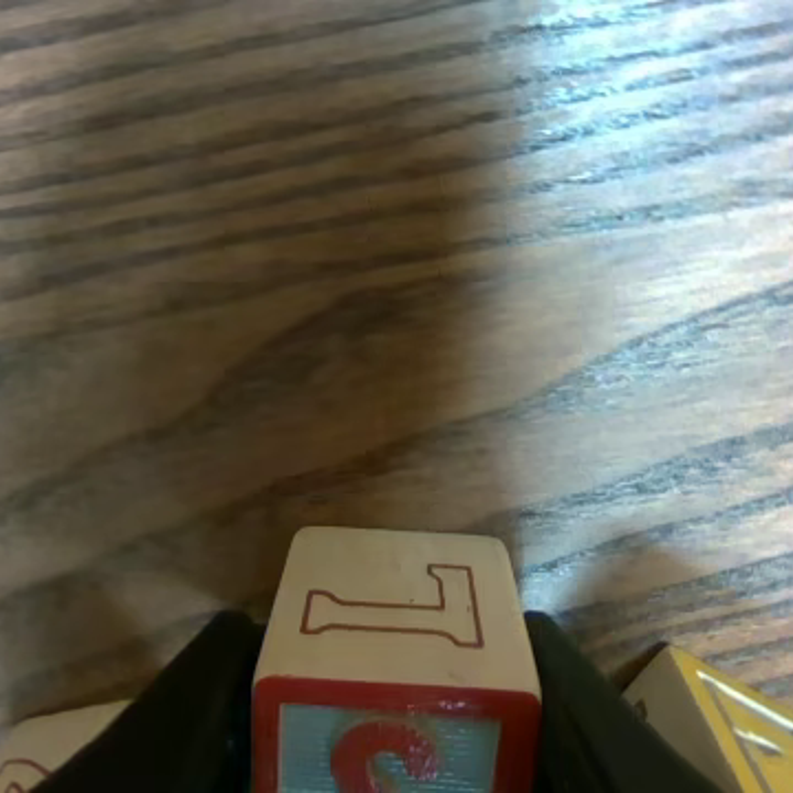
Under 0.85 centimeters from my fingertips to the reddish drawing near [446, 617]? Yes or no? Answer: no
